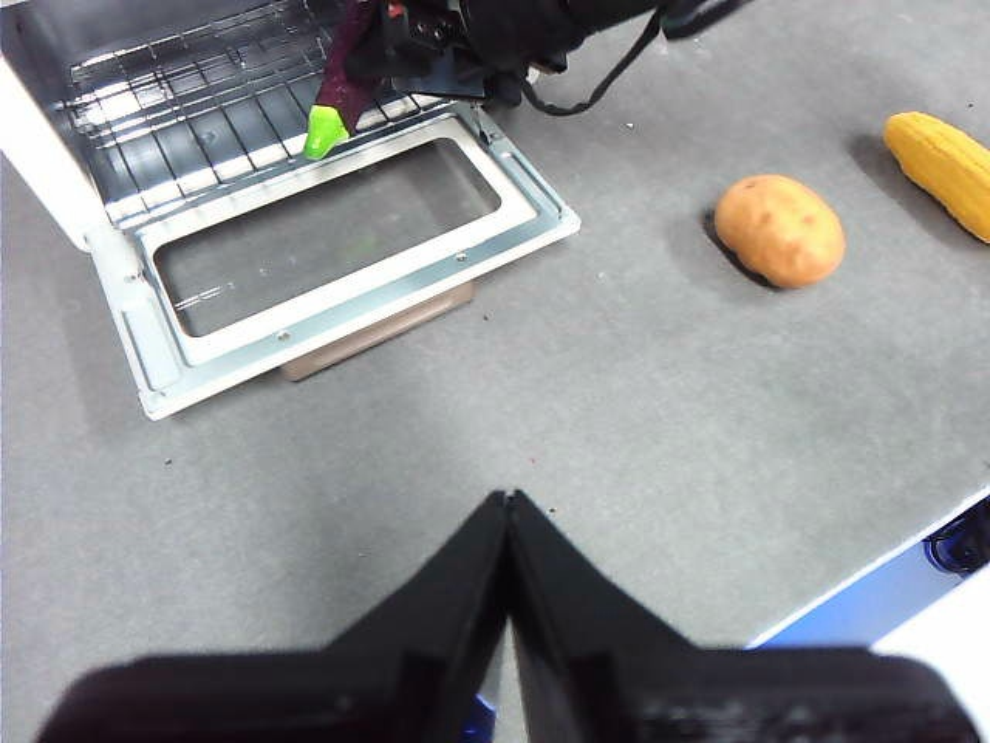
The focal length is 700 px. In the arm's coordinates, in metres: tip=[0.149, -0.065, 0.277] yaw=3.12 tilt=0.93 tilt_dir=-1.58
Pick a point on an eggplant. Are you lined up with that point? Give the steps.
Eggplant: at (344, 78)
Going straight down, the gripper lands at: (518, 728)
Gap right in the picture ≈ -0.109 m
Gap up in the picture ≈ 0.370 m
Picture right, in the arm's axes = (cos(yaw), sin(yaw)) = (cos(3.12), sin(3.12)) = (-1.000, 0.022)
Picture up, in the arm's axes = (-sin(yaw), cos(yaw)) = (-0.022, -1.000)
Move = gap right × picture right + gap up × picture up = -0.109 × (-1.000, 0.022) + 0.370 × (-0.022, -1.000) = (0.101, -0.372) m
Target = tip + move = (0.149, -0.065) + (0.101, -0.372) = (0.250, -0.437) m
Length of the move = √(0.101² + (-0.372)²) = 0.385 m
Lined up (within 0.02 m)? 0.385 ≥ 0.02, so no
